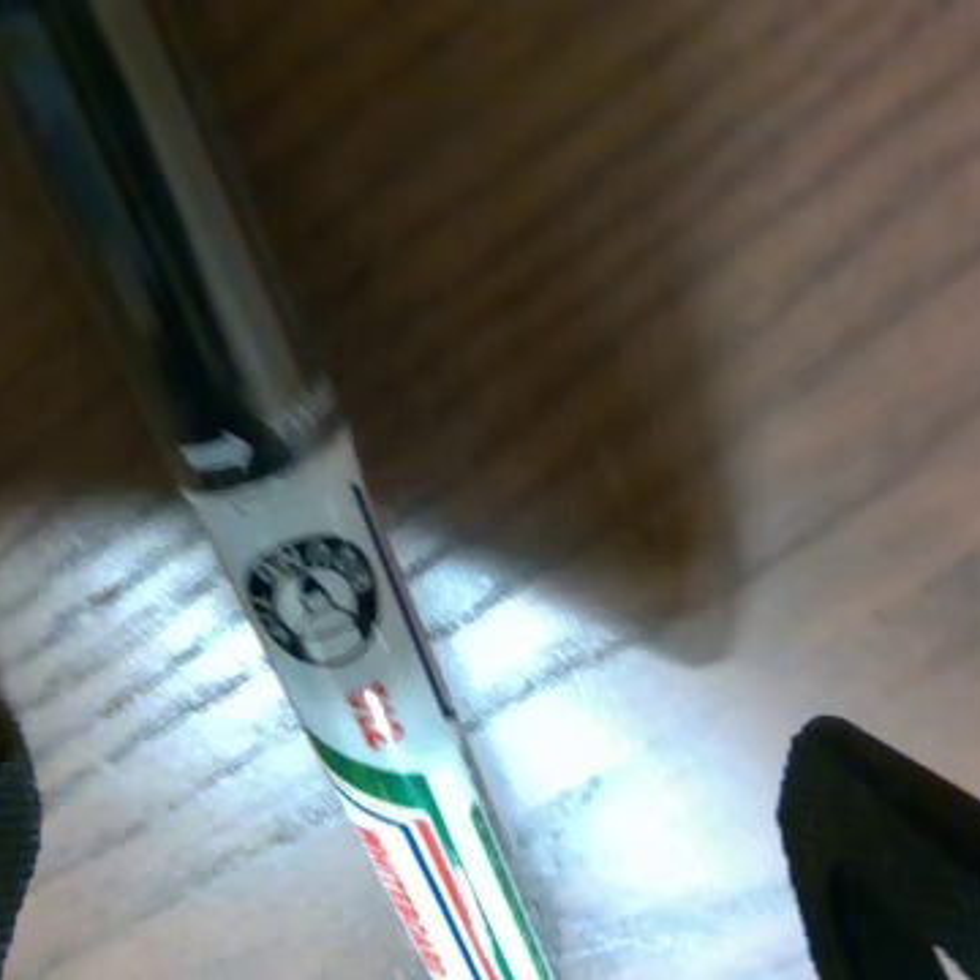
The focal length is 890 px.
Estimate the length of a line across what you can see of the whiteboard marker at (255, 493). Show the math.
Actual size: about 1.3 cm
Edges: (203, 518), (351, 449)
Apparent size = sqrt((351 - 203)^2 + (518 - 449)^2) = 163 px
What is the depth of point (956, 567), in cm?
10.5
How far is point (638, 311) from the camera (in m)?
0.085
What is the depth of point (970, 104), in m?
0.082
